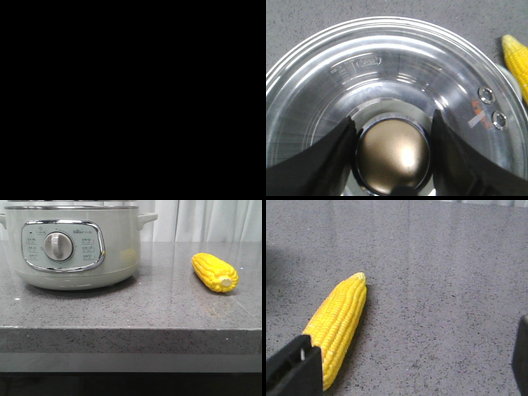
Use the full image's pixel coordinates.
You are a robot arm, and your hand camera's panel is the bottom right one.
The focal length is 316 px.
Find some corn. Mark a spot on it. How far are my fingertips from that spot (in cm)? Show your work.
Where the fingertips would meet: at (417, 354), depth ≈ 11.7 cm
Corn: at (337, 323), depth ≈ 33.3 cm
Ahead = object depth - fingertip depth = 33.3 - 11.7 = 21.6 cm
Right of the fingertips ≈ -7.8 cm
Down from the fingertips ≈ 2.7 cm
Distance = √(ahead² + right² + down²) = √(21.6² + (-7.8)² + 2.7²) = 23.1 cm
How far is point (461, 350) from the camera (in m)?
0.366
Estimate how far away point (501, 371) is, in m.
0.344
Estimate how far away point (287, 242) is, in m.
0.563
